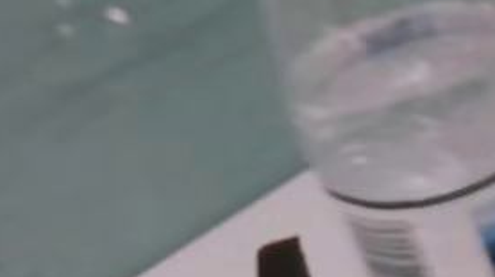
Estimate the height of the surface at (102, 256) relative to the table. Roughly 1.5cm.
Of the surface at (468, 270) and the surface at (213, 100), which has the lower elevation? The surface at (213, 100).
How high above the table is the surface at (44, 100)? Roughly 10.3cm.
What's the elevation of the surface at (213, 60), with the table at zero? Roughly 7.9cm.
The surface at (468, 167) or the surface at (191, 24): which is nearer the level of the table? The surface at (191, 24).
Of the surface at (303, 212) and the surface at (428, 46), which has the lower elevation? The surface at (303, 212).
